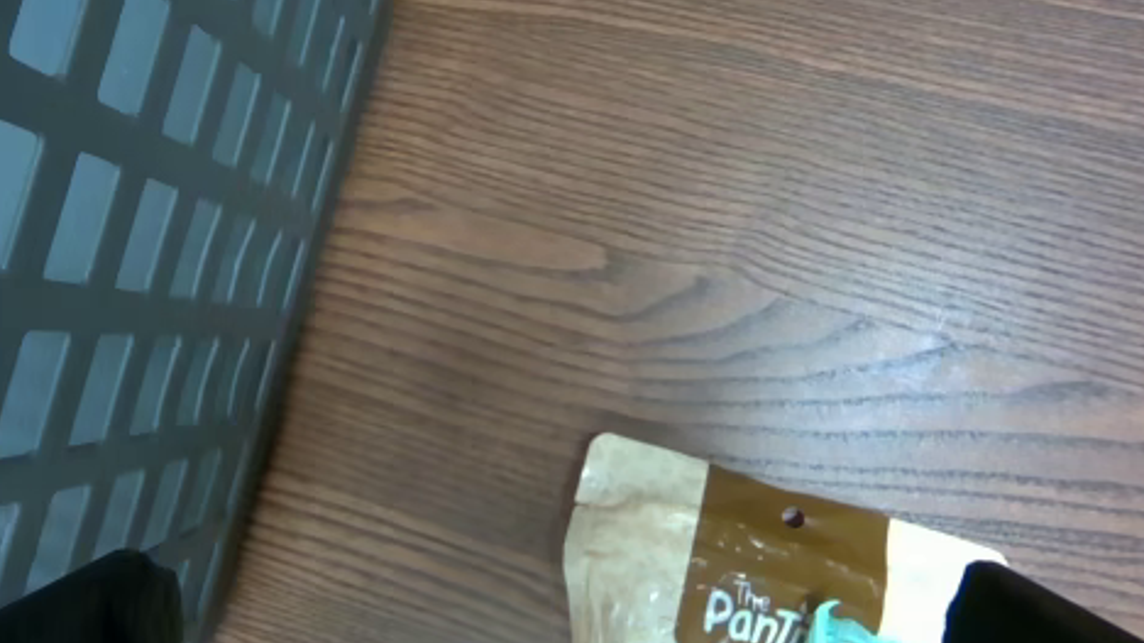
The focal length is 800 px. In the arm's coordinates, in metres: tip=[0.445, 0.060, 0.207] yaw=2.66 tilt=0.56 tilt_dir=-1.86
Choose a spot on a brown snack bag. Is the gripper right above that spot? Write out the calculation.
Brown snack bag: at (710, 553)
Where the gripper would land: (611, 464)
Error right in the picture ≈ 0.034 m
Error up in the picture ≈ -0.028 m
Picture right, in the arm's axes = (cos(yaw), sin(yaw)) = (cos(2.66), sin(2.66)) = (-0.886, 0.463)
Picture up, in the arm's axes = (-sin(yaw), cos(yaw)) = (-0.463, -0.886)
Move = error right × picture right + error up × picture up = 0.034 × (-0.886, 0.463) + (-0.028) × (-0.463, -0.886) = (-0.017, 0.041) m
New position = tip + move = (0.445, 0.060) + (-0.017, 0.041) = (0.428, 0.101) m
Distance to move = √((-0.017)² + 0.041²) = 0.044 m
Lined up (within 0.02 m)? 0.044 ≥ 0.02, so no
